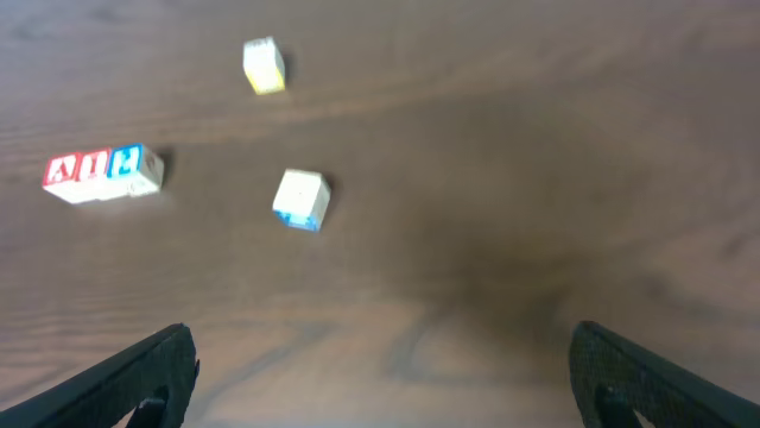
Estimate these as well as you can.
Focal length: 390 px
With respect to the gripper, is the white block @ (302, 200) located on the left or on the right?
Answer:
left
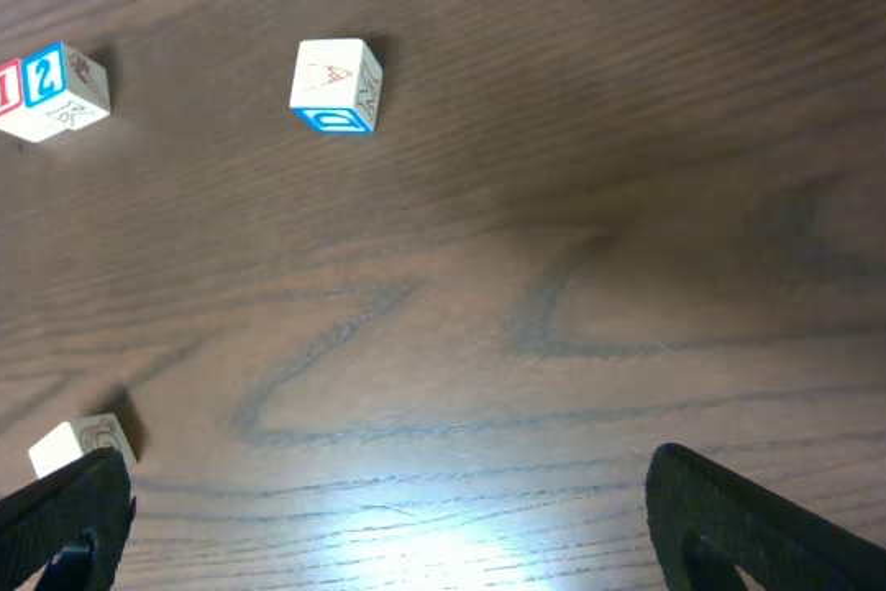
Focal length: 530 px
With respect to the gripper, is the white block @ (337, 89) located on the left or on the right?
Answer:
left
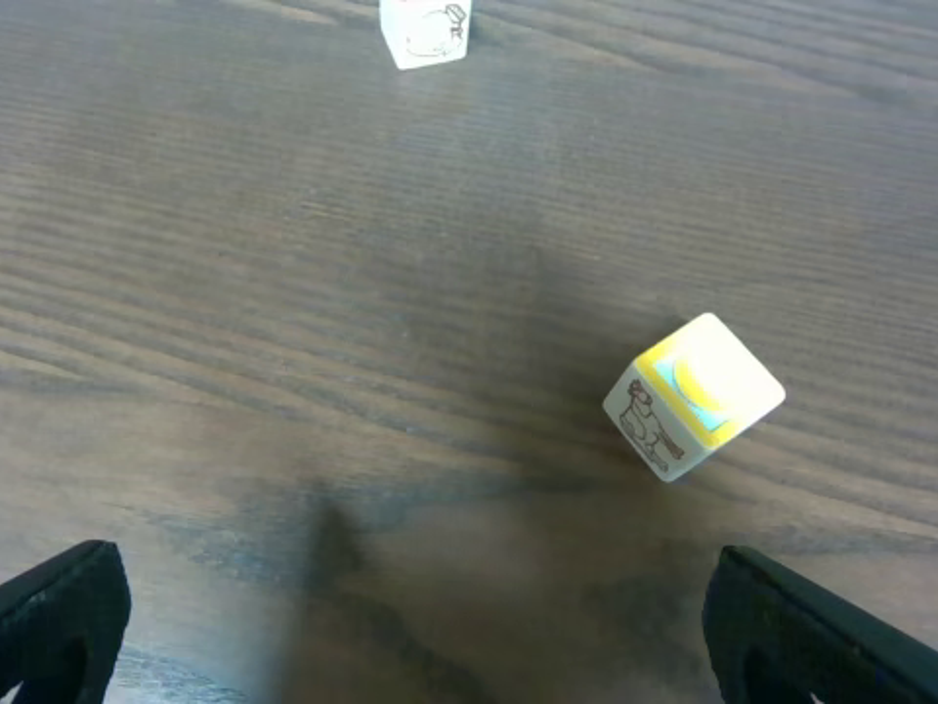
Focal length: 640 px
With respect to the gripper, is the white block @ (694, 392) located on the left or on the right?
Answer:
right
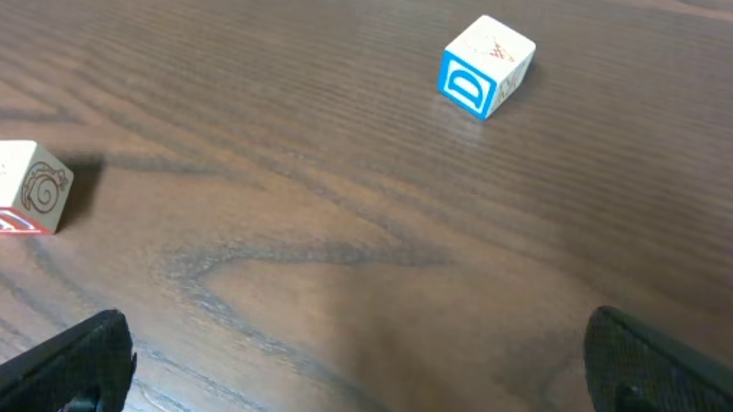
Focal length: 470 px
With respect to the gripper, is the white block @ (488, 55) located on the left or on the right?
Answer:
right
